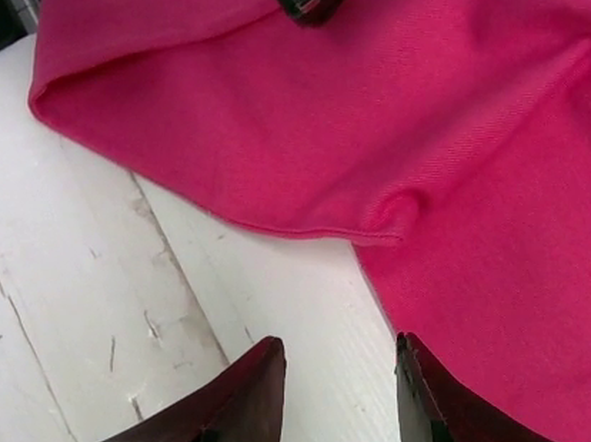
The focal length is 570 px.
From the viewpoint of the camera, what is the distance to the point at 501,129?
27.4 cm

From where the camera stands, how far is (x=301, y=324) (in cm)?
30.4

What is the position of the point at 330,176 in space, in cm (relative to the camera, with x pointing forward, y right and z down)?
(30.8, 1.9, -2.4)

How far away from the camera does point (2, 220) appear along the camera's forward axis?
1.150 ft

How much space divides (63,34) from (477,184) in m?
0.245

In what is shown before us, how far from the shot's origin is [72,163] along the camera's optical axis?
0.349 m

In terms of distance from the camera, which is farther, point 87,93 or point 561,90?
point 87,93

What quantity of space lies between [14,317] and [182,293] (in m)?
0.100

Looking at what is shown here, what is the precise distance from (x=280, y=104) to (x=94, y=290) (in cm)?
14.8

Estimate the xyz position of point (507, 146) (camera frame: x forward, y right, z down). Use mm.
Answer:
(293, 112, -40)

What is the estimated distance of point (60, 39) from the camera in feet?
1.116

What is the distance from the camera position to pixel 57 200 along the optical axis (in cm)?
34.5

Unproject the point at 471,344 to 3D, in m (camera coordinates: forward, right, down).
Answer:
(0.282, 0.091, 0.064)

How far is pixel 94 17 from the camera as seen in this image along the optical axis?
346 mm

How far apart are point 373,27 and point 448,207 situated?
4.30 inches

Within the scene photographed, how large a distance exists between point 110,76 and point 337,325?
0.643ft

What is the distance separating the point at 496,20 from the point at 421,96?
5.8cm

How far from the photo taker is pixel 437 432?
0.257 ft

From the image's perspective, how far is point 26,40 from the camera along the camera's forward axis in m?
0.371

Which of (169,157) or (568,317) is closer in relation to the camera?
(568,317)

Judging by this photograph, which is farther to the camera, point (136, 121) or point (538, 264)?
point (136, 121)
